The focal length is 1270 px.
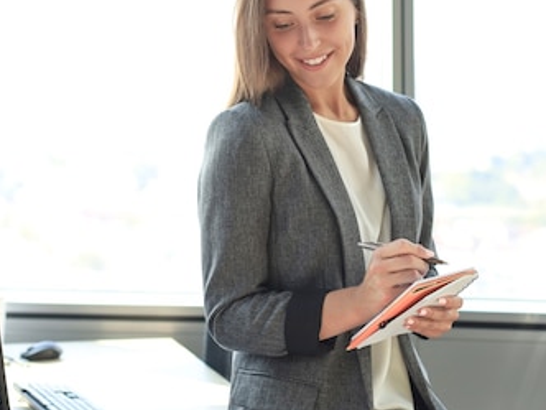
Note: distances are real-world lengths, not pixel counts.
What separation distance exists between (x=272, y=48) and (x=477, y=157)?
141cm

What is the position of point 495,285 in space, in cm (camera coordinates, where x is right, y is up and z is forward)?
(61, -22, 348)

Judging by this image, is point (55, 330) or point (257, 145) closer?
point (257, 145)

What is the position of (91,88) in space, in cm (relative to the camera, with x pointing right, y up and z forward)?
(-51, 33, 357)

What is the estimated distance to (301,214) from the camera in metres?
2.05

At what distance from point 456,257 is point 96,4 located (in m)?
1.23

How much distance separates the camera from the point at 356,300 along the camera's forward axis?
76.8 inches

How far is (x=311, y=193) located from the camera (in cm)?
206

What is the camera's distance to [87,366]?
3029mm

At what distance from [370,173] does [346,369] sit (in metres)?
0.36

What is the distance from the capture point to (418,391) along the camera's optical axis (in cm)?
215

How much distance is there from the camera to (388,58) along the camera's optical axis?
3464 mm

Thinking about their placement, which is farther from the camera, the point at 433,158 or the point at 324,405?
the point at 433,158

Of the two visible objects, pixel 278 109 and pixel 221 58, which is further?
pixel 221 58

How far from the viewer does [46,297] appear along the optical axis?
3.54m

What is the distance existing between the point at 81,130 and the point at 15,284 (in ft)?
1.55

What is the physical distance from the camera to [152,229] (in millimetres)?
3597

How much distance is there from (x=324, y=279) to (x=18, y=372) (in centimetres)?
112

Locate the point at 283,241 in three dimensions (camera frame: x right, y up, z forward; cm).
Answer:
(2, -6, 206)

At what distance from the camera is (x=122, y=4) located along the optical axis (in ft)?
11.7

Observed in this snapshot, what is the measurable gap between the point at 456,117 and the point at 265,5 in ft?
4.68
